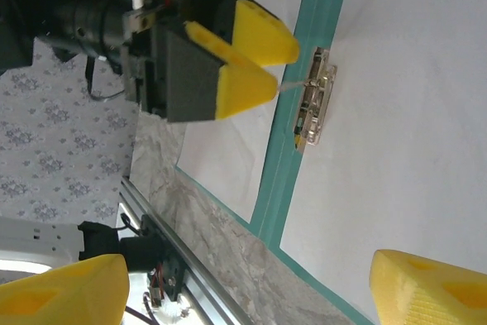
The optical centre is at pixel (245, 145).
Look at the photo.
from the fingertips to the metal clip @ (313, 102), what's the x, y, z offset in cm? axes are x right, y up, z backward. -> (6.1, 7.4, -20.1)
